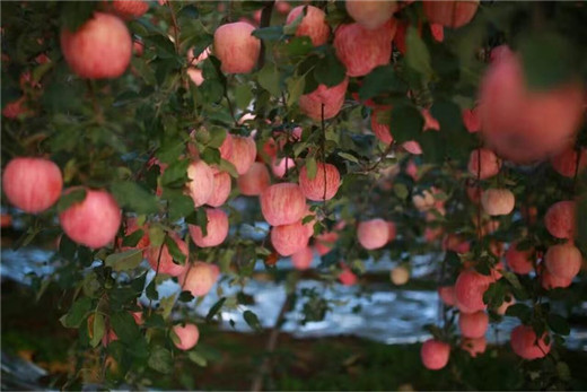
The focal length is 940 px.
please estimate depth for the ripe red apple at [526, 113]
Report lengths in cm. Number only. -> 85.6
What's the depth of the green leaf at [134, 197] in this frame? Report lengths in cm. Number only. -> 107.9
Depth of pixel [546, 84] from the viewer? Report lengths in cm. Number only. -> 81.3
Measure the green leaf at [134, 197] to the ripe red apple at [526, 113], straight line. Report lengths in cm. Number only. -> 45.9
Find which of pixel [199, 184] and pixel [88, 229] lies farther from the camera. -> pixel [199, 184]
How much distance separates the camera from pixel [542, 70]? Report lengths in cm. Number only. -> 81.7
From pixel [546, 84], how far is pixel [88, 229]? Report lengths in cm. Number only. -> 54.7
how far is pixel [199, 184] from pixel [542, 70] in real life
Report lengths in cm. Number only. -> 57.1
